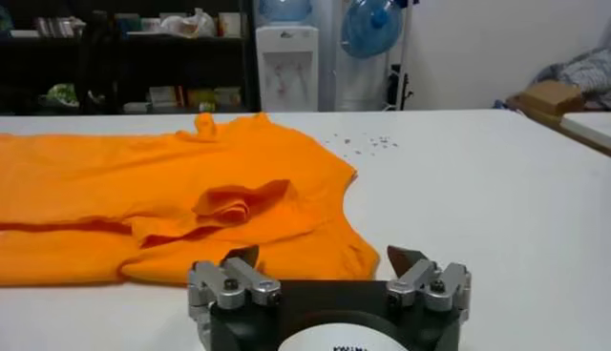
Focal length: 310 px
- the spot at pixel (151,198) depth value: 32.5cm
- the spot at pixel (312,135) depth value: 48.5cm
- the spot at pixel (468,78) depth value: 196.8cm
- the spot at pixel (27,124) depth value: 55.1cm
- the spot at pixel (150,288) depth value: 22.5cm
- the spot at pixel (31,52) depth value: 171.1cm
